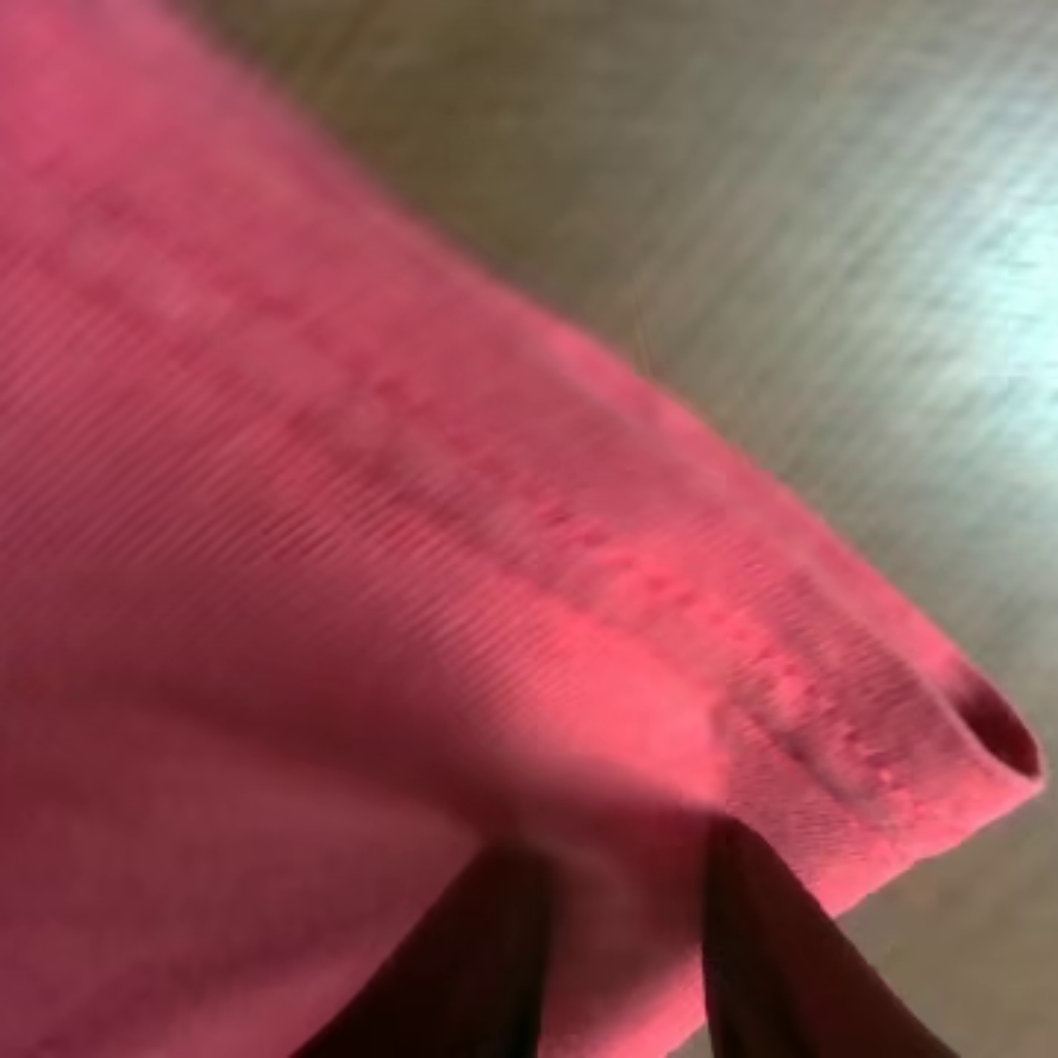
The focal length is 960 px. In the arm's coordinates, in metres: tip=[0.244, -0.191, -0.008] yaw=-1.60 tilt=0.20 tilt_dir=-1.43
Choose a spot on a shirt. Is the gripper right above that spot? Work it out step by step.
Shirt: at (133, 530)
Where the gripper would land: (619, 868)
Error right in the image ≈ -0.040 m
Error up in the image ≈ 0.039 m
Image right, in the arm's axes = (cos(yaw), sin(yaw)) = (cos(-1.60), sin(-1.60)) = (-0.029, -1.000)
Image up, in the arm's axes = (-sin(yaw), cos(yaw)) = (1.000, -0.029)
Move = error right * image right + error up * image up = -0.040 * (-0.029, -1.000) + 0.039 * (1.000, -0.029) = (0.040, 0.039) m
Target = tip + move = (0.244, -0.191) + (0.040, 0.039) = (0.284, -0.152) m
Length of the move = sqrt(0.040^2 + 0.039^2) = 0.056 m
Lined up (within 0.02 m)? 0.056 >= 0.02, so no
